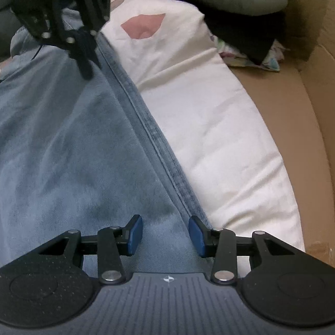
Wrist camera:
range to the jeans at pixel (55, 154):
16.7 centimeters
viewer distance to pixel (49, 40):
12.2 centimeters
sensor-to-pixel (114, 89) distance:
18.8 centimeters
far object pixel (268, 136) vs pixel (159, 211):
pixel (268, 136)
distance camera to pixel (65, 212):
14.7 centimeters
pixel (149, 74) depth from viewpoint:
22.1 centimeters
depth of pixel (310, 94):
21.4 centimeters
